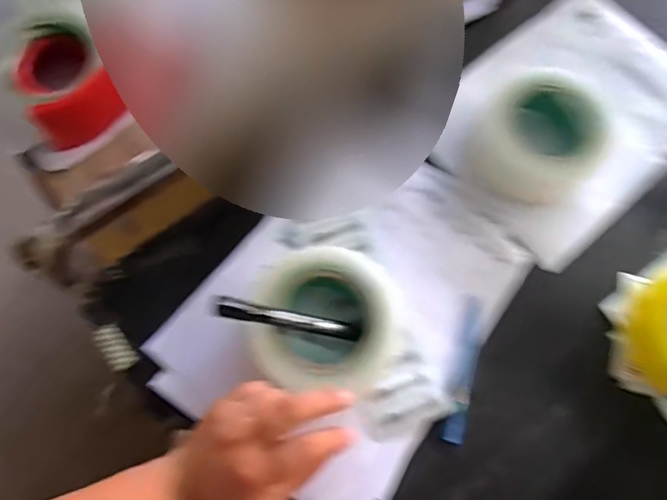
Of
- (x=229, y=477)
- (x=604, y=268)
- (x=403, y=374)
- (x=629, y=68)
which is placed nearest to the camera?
(x=229, y=477)

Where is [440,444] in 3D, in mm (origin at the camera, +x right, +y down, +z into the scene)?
(89, 163, 426)

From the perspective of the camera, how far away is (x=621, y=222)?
0.50 metres

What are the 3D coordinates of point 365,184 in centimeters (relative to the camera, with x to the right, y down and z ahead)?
(3.1, -6.3, 50.1)

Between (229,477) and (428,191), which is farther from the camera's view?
(428,191)

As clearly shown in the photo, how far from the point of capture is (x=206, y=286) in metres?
0.47

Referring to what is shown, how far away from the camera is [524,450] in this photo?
1.423 ft

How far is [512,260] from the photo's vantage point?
0.49 meters

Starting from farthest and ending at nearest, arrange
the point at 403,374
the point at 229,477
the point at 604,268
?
the point at 604,268
the point at 403,374
the point at 229,477

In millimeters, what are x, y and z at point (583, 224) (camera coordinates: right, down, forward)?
(238, -23, 496)

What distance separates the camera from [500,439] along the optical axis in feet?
1.42

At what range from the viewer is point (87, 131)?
0.47 meters

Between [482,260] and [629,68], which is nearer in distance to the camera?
[482,260]

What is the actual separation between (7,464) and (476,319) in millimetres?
1688

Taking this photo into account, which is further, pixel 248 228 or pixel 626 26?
pixel 626 26

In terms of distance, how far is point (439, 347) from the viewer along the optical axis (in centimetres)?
45.6

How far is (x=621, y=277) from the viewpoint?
491 mm

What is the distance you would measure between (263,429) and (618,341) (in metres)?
0.33

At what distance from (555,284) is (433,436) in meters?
0.18

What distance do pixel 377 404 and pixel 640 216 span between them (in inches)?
12.54

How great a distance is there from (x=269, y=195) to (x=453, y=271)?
7.31 inches

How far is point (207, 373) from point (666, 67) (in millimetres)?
575

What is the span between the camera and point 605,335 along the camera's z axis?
1.529 ft
